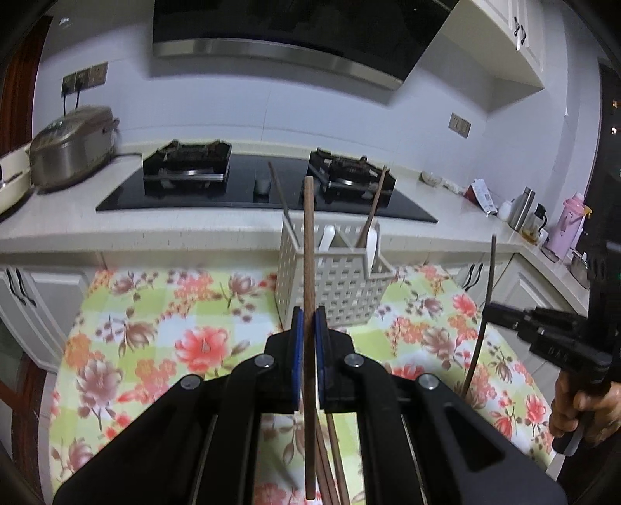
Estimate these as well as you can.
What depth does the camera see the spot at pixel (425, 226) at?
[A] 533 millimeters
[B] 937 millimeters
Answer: [A] 533 millimeters
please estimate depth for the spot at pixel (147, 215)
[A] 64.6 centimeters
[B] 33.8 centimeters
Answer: [B] 33.8 centimeters
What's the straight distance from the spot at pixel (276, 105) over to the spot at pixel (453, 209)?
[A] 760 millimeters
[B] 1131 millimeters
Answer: [A] 760 millimeters
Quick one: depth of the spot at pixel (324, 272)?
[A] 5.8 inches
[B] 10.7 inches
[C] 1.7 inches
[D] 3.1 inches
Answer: [B] 10.7 inches
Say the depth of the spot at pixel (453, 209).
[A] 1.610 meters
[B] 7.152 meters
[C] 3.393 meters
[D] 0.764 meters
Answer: [D] 0.764 meters
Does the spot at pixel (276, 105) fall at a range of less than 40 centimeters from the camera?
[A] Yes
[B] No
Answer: [B] No
